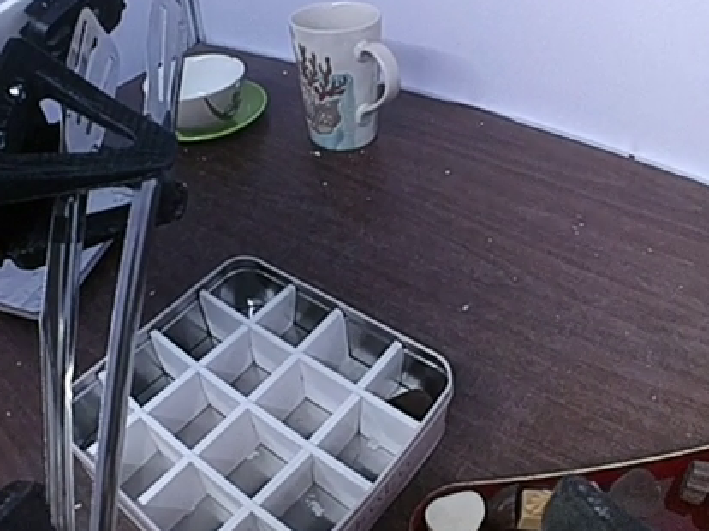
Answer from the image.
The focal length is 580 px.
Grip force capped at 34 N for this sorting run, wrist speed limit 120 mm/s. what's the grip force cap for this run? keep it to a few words 34 N
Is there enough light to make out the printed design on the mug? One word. Yes
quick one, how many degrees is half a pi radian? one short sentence Half a pi radian is 90 degrees.
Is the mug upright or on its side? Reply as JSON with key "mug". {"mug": "upright"}
Left of the end effector or right of it, where's the tray located at (249, 406)? left
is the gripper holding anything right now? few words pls Nothing that I can see
